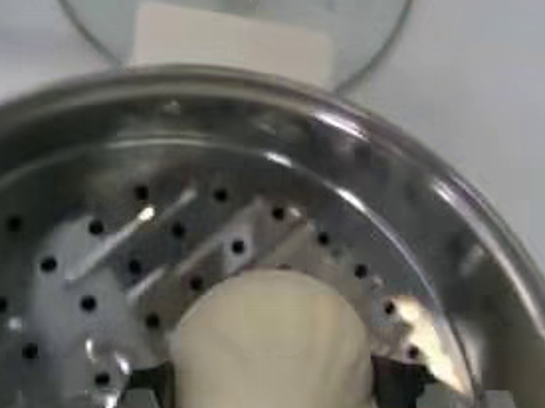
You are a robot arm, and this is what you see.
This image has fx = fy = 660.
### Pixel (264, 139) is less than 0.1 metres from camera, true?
no

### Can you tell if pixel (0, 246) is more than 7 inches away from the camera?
yes

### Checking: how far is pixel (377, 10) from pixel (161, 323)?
315 millimetres

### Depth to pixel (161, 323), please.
278 millimetres

